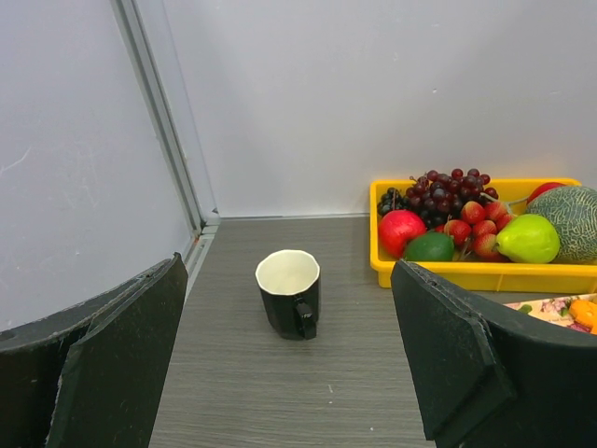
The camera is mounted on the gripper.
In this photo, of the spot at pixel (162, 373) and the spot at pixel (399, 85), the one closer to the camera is the spot at pixel (162, 373).
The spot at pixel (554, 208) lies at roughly 51.9 cm from the camera.
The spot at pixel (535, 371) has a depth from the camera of 6.3 cm.
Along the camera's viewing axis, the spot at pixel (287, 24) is 57.8 cm out.
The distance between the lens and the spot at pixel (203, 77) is 63.7 cm.
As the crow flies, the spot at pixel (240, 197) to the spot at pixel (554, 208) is 55.2 cm.
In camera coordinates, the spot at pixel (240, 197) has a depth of 77.2 cm.
